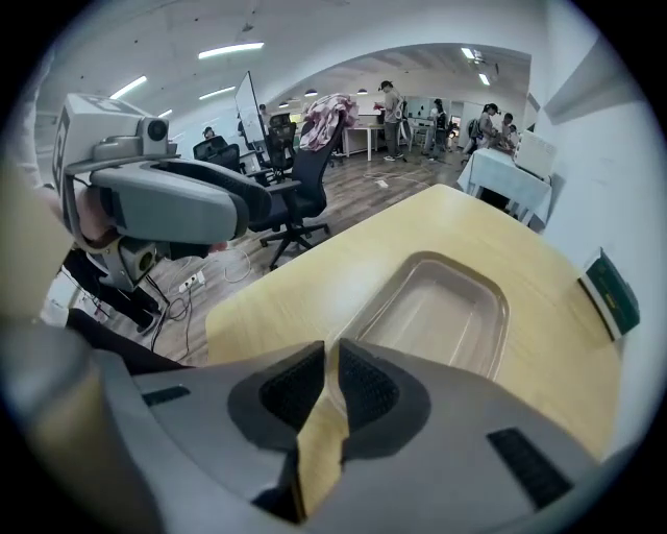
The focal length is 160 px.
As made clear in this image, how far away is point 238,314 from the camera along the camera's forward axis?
0.616 feet

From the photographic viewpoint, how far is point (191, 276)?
4.203ft

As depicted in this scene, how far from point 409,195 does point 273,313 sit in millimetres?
2170

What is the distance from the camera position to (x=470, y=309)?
14.4 cm

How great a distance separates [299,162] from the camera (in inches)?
40.51

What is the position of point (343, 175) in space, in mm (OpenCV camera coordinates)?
(190, -1504, 2466)

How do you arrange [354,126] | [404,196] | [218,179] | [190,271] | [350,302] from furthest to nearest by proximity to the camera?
1. [404,196]
2. [190,271]
3. [354,126]
4. [350,302]
5. [218,179]

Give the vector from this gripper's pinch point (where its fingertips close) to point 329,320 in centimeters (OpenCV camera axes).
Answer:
(0.4, 0.9, 5.9)

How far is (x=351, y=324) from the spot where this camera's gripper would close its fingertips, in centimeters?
6.0

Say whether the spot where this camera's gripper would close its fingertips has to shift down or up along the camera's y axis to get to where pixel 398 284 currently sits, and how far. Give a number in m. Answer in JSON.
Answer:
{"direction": "up", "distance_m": 0.029}

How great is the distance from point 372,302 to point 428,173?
10.600 ft

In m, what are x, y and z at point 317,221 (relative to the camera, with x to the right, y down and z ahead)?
(-0.156, -0.447, 1.613)

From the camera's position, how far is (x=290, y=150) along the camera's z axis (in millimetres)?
2090

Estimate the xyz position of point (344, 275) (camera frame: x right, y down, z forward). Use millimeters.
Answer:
(16, 15, 203)

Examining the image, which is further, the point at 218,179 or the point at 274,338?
the point at 274,338

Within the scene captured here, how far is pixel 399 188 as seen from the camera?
1.981 meters

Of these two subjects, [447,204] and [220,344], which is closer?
[220,344]

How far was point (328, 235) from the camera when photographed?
56.33 inches

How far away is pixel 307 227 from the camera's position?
1346 millimetres

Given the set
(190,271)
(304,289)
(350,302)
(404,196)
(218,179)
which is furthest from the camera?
(404,196)

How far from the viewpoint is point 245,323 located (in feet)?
0.580

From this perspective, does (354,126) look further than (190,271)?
No

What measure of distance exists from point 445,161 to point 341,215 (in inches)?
142.38

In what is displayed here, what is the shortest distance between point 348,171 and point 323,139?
201.5 centimetres

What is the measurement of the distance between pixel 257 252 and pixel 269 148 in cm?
159.1

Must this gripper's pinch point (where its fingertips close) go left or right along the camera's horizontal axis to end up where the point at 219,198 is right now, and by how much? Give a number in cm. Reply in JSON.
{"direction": "left", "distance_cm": 4.1}

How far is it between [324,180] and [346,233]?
8.181ft
